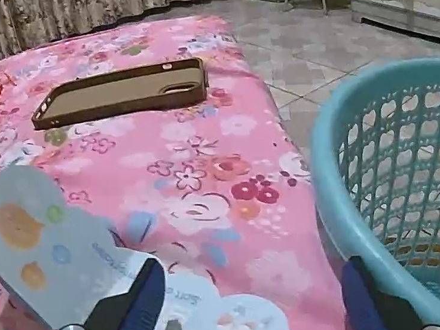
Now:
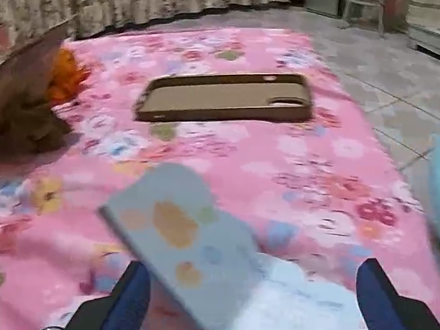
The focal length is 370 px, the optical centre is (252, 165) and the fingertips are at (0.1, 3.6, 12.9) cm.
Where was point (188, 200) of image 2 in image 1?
[35, 200]
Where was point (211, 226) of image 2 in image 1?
[61, 224]
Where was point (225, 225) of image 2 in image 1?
[78, 221]
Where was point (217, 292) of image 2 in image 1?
[65, 292]
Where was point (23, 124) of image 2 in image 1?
out of view
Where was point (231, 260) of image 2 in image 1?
[84, 257]
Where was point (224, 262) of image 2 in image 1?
[75, 260]
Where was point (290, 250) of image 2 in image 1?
[149, 242]
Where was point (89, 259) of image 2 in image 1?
out of view
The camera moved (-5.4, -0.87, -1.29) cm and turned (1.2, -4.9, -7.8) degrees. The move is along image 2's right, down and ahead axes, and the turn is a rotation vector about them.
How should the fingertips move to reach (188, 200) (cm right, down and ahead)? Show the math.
In image 1: (35, 200)
Lens distortion: too large to triangulate
Depth ≈ 15.3 cm
Right of the camera = (x - centre x) * depth / focal length = (188 - 252) * 15.3 / 370 = -2.6 cm
Down from the camera = (y - centre y) * depth / focal length = (200 - 165) * 15.3 / 370 = 1.4 cm
Offset = (right, down, depth) - fingertips = (-2.6, 1.4, 15.3) - (0.1, 3.6, 12.9) = (-2.7, -2.2, 2.4) cm
Between the fingers? no
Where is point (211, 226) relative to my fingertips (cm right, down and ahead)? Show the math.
In image 1: (61, 224)
Lens distortion: too large to triangulate
Depth ≈ 15.6 cm
Right of the camera = (x - centre x) * depth / focal length = (211 - 252) * 15.6 / 370 = -1.7 cm
Down from the camera = (y - centre y) * depth / focal length = (226 - 165) * 15.6 / 370 = 2.6 cm
Offset = (right, down, depth) - fingertips = (-1.7, 2.6, 15.6) - (0.1, 3.6, 12.9) = (-1.8, -1.0, 2.7) cm
Between the fingers? no
